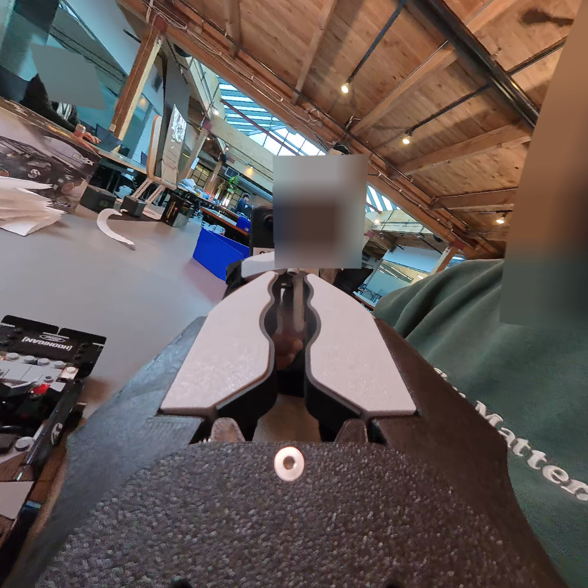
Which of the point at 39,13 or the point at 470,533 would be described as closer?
the point at 470,533

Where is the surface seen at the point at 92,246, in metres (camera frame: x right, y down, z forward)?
(-0.367, -0.087, 0.448)

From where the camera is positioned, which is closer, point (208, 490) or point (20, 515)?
point (208, 490)

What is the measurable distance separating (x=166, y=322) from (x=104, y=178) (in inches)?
168.00

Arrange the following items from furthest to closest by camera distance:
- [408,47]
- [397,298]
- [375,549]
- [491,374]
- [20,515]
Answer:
[408,47] → [397,298] → [491,374] → [20,515] → [375,549]

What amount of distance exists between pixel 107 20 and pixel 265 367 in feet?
23.697

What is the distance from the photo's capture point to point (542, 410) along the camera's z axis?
18.6 centimetres

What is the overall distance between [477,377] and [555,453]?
0.072m

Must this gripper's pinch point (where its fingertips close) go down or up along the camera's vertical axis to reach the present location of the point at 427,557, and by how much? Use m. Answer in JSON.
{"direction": "down", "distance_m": 0.051}

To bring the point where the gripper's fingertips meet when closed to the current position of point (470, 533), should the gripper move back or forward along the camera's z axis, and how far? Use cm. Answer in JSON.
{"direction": "back", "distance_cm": 10.2}

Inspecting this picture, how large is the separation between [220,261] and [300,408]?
52.7 cm

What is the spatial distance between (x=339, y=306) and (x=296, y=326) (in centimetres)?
8.2

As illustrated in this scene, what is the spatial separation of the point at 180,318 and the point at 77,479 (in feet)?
1.167

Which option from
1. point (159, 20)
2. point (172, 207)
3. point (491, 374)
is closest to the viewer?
point (491, 374)

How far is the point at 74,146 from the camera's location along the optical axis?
467 millimetres

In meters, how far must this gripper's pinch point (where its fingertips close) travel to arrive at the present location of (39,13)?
7.078

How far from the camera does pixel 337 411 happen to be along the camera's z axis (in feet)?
0.219

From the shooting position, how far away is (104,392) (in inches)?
8.04

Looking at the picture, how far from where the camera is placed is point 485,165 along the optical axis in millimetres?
3646

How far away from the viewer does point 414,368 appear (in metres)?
0.075

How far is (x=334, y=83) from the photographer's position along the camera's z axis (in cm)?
376.3

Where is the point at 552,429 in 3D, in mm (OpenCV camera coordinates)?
(184, 96, 175)

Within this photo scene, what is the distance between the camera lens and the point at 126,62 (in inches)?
189.92

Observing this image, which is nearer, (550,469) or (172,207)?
(550,469)

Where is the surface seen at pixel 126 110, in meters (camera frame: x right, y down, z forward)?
(-2.862, -3.134, 4.211)

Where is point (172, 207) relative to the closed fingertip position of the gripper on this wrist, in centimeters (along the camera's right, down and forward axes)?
(-54.3, -37.6, 96.0)

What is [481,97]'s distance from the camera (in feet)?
9.238
